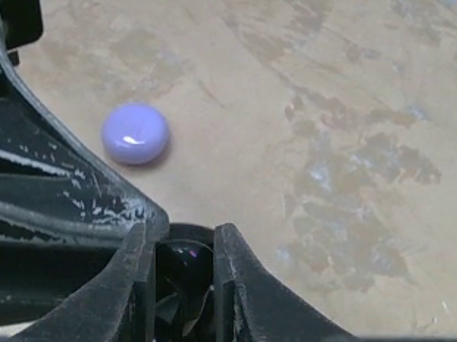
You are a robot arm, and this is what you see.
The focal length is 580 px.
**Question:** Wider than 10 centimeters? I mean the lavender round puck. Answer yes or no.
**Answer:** No

